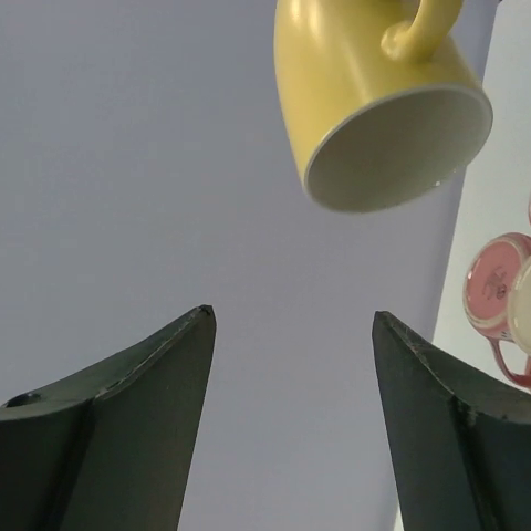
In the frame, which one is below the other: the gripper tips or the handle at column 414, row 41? the gripper tips
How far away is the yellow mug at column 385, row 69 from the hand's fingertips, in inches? 3.7
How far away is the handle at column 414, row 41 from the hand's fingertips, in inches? 4.0
